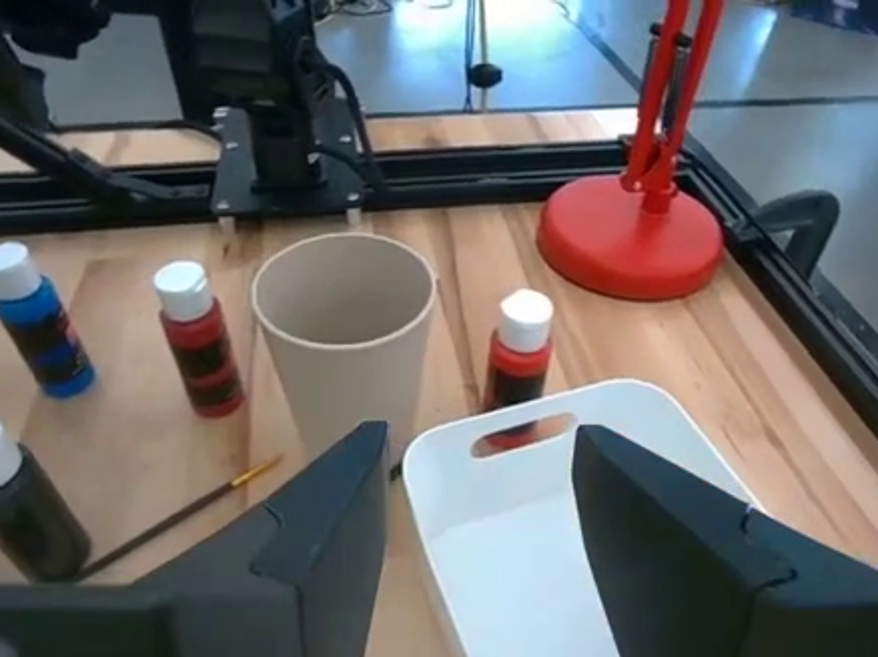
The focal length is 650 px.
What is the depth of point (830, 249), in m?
2.04
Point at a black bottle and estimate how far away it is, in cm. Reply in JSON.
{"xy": [3, 487], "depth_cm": 27.6}
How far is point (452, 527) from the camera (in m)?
0.35
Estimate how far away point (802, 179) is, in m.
2.36
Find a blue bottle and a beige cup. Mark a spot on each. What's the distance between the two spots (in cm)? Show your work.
Blue bottle: at (29, 309), depth ≈ 36.8 cm
Beige cup: at (345, 287), depth ≈ 34.6 cm
Difference across the image ≈ 18.4 cm
Depth difference = 36.8 − 34.6 = 2.2 cm
Total distance = √(difference across the image² + depth difference²) = √(18.4² + 2.2²) = 18.5 cm
